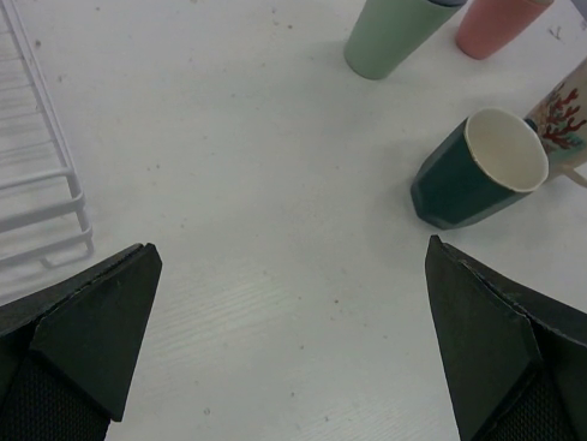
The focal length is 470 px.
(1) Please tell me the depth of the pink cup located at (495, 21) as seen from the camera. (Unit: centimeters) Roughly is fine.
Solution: In camera coordinates, the pink cup located at (495, 21) has a depth of 54 centimeters.
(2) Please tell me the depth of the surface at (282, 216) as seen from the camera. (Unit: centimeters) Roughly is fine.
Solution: In camera coordinates, the surface at (282, 216) has a depth of 42 centimeters.
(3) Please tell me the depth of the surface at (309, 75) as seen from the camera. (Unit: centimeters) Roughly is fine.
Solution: In camera coordinates, the surface at (309, 75) has a depth of 50 centimeters.
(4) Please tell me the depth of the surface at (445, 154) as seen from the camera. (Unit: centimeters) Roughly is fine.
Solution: In camera coordinates, the surface at (445, 154) has a depth of 40 centimeters.
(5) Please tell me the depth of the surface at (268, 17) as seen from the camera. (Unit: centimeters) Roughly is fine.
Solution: In camera coordinates, the surface at (268, 17) has a depth of 51 centimeters.
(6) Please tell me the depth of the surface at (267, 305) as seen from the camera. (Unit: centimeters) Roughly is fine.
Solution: In camera coordinates, the surface at (267, 305) has a depth of 39 centimeters.
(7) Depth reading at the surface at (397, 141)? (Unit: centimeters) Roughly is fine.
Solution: Looking through the camera, the surface at (397, 141) is about 50 centimeters away.
